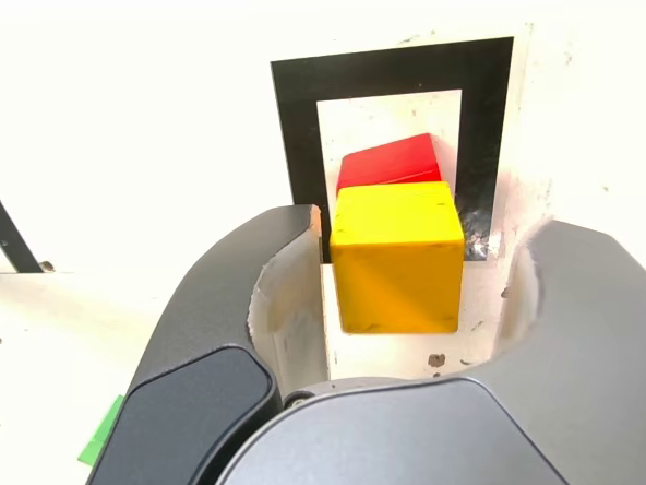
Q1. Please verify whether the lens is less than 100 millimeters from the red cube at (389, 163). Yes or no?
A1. no

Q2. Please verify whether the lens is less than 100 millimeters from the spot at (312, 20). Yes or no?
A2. no

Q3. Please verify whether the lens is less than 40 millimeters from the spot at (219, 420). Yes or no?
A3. no

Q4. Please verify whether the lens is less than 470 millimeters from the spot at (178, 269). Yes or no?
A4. yes

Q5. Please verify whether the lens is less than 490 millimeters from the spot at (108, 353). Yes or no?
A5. yes

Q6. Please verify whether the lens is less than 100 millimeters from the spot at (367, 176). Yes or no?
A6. no

